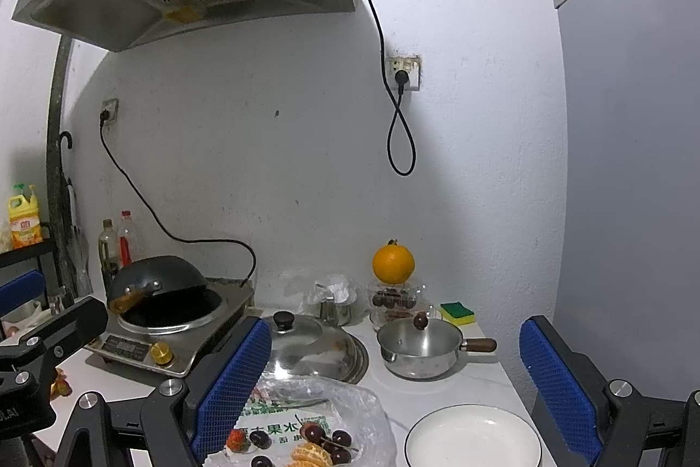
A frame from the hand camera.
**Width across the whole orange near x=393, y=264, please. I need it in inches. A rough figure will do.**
4in wide.

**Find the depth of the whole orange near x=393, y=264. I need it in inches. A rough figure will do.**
Roughly 28in from the viewpoint.

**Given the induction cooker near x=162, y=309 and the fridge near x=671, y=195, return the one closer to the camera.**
The fridge, by the look of it.

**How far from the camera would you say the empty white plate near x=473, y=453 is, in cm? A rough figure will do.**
The empty white plate near x=473, y=453 sits about 37cm away.

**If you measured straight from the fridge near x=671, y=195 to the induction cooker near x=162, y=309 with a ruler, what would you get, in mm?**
Roughly 952mm.

